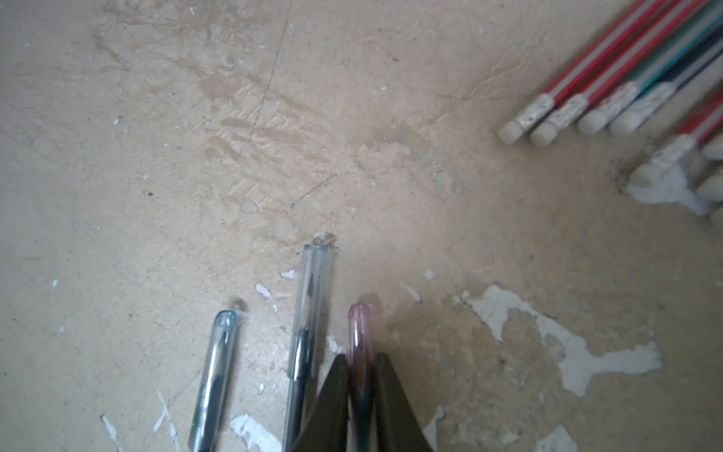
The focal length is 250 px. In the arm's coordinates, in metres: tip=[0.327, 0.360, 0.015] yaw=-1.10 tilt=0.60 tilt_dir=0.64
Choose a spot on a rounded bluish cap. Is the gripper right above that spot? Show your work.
Rounded bluish cap: pixel (221, 344)
Spot straight below the gripper: (361, 369)
Gap right in the picture ≈ -0.056 m
Gap up in the picture ≈ 0.006 m
Picture right, in the arm's axes = (cos(yaw), sin(yaw)) = (cos(-1.10), sin(-1.10)) = (0.454, -0.891)
Picture up, in the arm's axes = (-sin(yaw), cos(yaw)) = (0.891, 0.454)
Move = gap right × picture right + gap up × picture up = -0.056 × (0.454, -0.891) + 0.006 × (0.891, 0.454) = (-0.020, 0.053) m
Goal = tip + move = (0.327, 0.360) + (-0.020, 0.053) = (0.307, 0.413) m
Distance to move = √((-0.020)² + 0.053²) = 0.057 m
Lined up (within 0.02 m)? 0.057 ≥ 0.02, so no
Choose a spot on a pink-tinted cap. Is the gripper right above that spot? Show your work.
Pink-tinted cap: pixel (358, 324)
Spot straight below the gripper: (361, 369)
Gap right in the picture ≈ -0.001 m
Gap up in the picture ≈ 0.015 m
Picture right, in the arm's axes = (cos(yaw), sin(yaw)) = (cos(-1.10), sin(-1.10)) = (0.454, -0.891)
Picture up, in the arm's axes = (-sin(yaw), cos(yaw)) = (0.891, 0.454)
Move = gap right × picture right + gap up × picture up = -0.001 × (0.454, -0.891) + 0.015 × (0.891, 0.454) = (0.013, 0.008) m
Goal = tip + move = (0.327, 0.360) + (0.013, 0.008) = (0.340, 0.368) m
Distance to move = √(0.013² + 0.008²) = 0.015 m
Lined up (within 0.02 m)? 0.015 < 0.02, so yes
